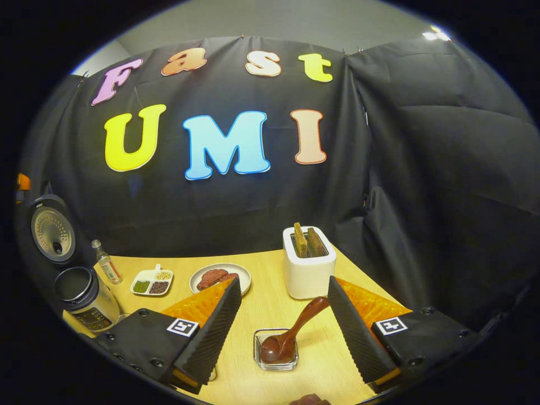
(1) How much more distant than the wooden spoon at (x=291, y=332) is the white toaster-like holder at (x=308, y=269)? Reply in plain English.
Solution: The camera's distance to the white toaster-like holder at (x=308, y=269) is greater than its distance to the wooden spoon at (x=291, y=332) by 165 mm.
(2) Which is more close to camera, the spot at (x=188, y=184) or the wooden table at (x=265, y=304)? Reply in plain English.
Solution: Between the spot at (x=188, y=184) and the wooden table at (x=265, y=304), the one closer to the camera is the wooden table at (x=265, y=304).
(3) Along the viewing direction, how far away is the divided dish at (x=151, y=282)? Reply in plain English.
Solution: In this image, the depth of the divided dish at (x=151, y=282) is roughly 463 mm.
